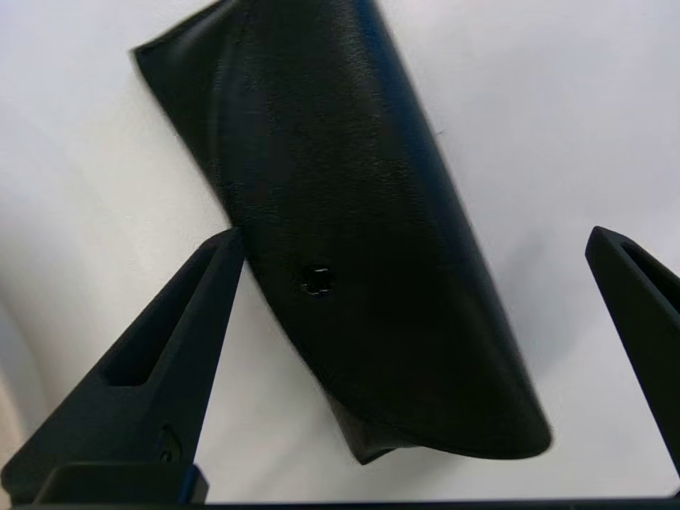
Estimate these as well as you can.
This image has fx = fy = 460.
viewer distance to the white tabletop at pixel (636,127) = 16 cm
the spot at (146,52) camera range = 13 cm
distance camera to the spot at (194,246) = 16 cm
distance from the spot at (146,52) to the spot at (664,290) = 14 cm
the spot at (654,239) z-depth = 17 cm
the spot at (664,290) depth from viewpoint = 9 cm
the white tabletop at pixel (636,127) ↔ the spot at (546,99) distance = 4 cm
